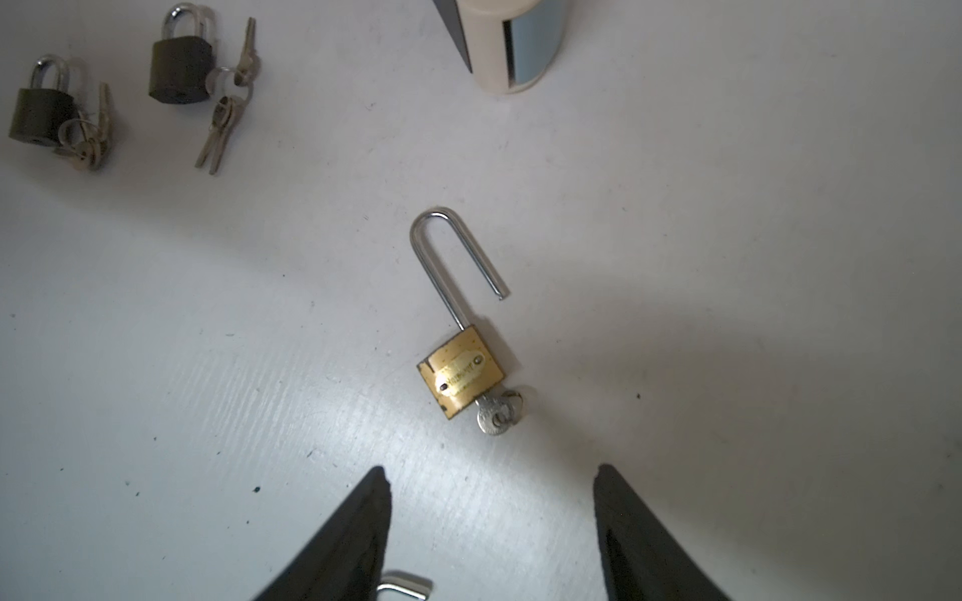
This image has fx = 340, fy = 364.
Up or down in the image: which way must the thin key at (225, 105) move to reach the small brass padlock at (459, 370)? down
I need the small brass padlock at the thin key. Do I move it left or right in the picture? left
